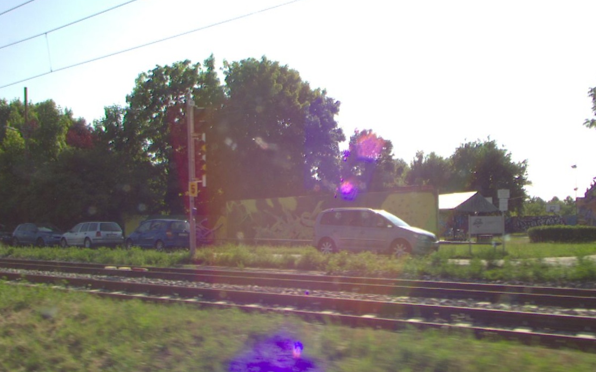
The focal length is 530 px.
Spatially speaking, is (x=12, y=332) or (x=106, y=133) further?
(x=106, y=133)

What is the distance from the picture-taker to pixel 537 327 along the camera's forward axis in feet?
19.1

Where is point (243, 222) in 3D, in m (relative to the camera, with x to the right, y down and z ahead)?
(-3.55, 2.33, 34.84)

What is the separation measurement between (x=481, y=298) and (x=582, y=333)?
85.3 inches

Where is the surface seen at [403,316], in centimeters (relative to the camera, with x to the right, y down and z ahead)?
(138, 164, 678)

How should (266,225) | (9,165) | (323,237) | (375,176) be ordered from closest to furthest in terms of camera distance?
1. (323,237)
2. (266,225)
3. (9,165)
4. (375,176)

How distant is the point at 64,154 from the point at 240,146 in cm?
1218

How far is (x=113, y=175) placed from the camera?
119 ft

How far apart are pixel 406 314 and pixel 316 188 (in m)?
39.6

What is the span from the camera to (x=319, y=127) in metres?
44.1

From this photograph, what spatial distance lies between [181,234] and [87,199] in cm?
1266

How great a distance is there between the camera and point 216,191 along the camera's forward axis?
47.6 meters

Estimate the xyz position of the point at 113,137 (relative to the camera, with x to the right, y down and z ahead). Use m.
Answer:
(-13.61, -3.37, 40.36)

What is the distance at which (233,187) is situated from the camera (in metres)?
42.9

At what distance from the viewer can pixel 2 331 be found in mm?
5077

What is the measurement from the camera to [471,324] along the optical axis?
6.06 metres

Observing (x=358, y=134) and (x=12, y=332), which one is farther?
(x=358, y=134)

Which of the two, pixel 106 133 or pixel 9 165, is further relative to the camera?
pixel 106 133

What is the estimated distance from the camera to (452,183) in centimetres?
6890

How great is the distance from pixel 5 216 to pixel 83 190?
976 cm

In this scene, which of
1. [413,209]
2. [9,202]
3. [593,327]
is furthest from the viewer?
[9,202]

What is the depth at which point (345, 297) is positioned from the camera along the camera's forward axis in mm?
8029

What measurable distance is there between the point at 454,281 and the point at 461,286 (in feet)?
2.34
